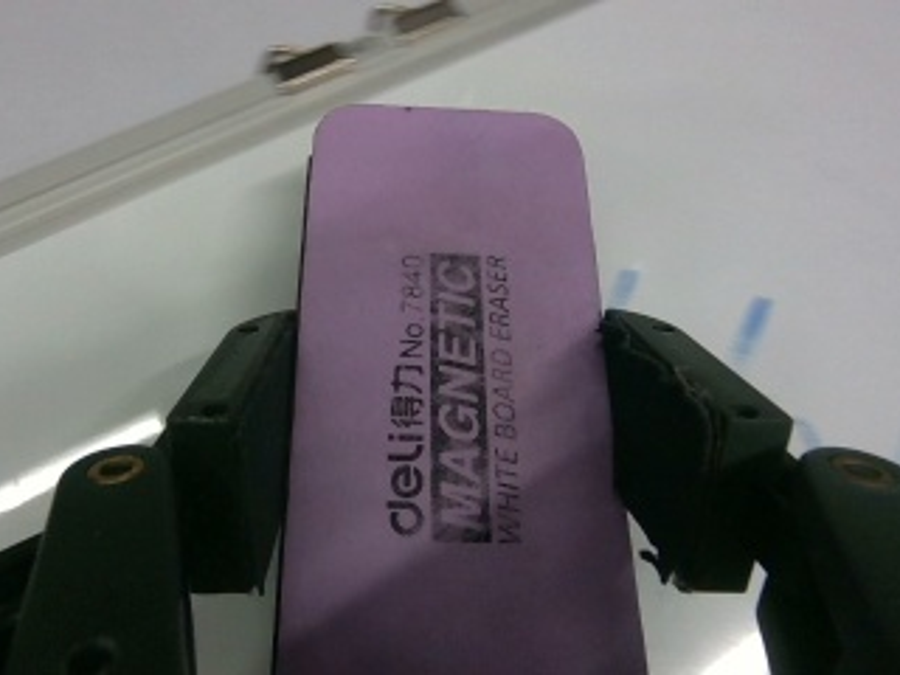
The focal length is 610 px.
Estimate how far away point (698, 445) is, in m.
0.067
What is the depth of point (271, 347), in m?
0.083
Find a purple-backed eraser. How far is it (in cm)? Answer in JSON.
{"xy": [459, 572], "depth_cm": 7.7}
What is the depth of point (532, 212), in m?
0.098
